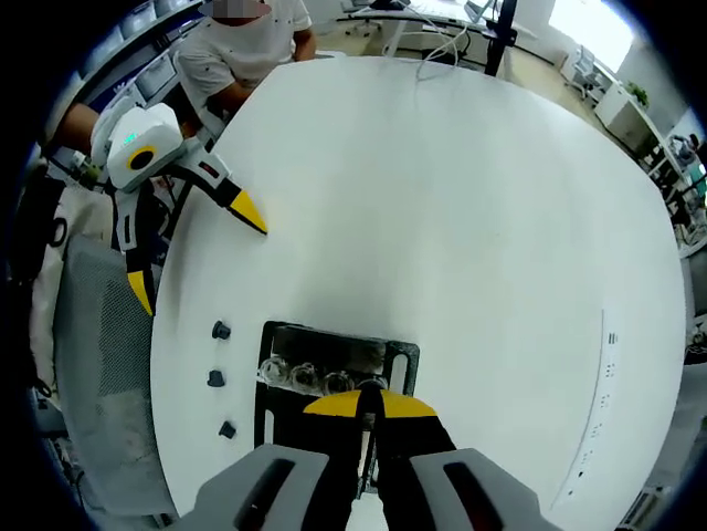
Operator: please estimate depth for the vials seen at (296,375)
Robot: ~5.6 inches
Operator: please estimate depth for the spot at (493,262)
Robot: ~8.1 inches
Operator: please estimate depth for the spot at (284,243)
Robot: ~8.7 inches
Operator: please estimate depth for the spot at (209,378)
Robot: ~7.2 inches
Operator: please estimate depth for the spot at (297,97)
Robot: ~11.2 inches
